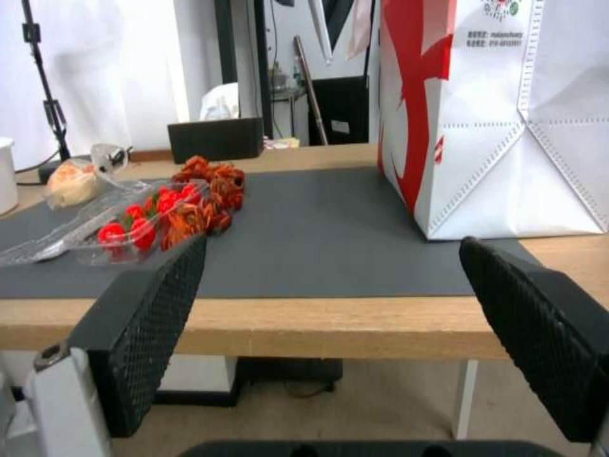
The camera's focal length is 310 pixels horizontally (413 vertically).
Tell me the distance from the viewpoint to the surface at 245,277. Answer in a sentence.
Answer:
From the look of it, the surface at 245,277 is 32.9 cm from the camera.
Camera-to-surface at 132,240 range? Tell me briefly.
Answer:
The surface at 132,240 is at a depth of 36.0 cm.
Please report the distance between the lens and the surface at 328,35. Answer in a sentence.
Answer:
In this image, the depth of the surface at 328,35 is roughly 129.0 cm.
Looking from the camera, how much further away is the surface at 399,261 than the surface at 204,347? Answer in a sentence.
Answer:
Behind the surface at 204,347, at a greater camera distance, sits the surface at 399,261, by 5.5 cm.
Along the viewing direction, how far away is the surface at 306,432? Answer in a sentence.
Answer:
Seen from the camera, the surface at 306,432 lies at a depth of 111.1 cm.
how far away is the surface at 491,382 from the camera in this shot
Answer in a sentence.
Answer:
In this image, the depth of the surface at 491,382 is roughly 124.4 cm.
